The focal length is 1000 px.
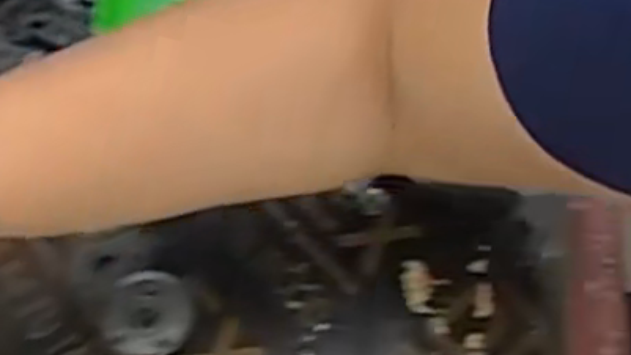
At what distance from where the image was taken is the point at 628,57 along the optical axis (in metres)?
0.321

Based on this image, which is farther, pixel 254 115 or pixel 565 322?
pixel 565 322

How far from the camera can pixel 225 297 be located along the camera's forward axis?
18.86 inches

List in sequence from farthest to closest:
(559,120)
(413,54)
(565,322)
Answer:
(565,322) > (413,54) > (559,120)

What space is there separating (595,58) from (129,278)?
0.842ft

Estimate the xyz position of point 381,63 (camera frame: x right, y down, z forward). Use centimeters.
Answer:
(2.5, -4.4, 38.4)

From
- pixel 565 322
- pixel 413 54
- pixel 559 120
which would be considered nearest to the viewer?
pixel 559 120

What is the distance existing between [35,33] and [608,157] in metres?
0.352

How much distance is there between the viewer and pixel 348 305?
1.569ft

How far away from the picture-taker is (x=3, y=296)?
49.2cm

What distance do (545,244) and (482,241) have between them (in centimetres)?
3.1

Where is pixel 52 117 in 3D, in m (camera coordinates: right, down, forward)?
(-0.099, -0.023, 0.388)

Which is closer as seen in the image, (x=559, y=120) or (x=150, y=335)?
(x=559, y=120)

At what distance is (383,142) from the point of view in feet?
1.329

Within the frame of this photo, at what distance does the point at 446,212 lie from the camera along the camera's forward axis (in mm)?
497

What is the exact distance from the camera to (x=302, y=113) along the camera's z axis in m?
0.396

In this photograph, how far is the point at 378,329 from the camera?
0.470 m

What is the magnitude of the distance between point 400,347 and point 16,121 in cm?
19.7

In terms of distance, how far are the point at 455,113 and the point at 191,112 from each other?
0.104 m

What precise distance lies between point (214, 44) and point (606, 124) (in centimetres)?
15.0

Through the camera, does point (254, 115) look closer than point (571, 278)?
Yes

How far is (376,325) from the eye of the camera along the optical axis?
0.471 meters

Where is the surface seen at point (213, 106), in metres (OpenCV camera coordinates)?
(-0.040, -0.028, 0.392)
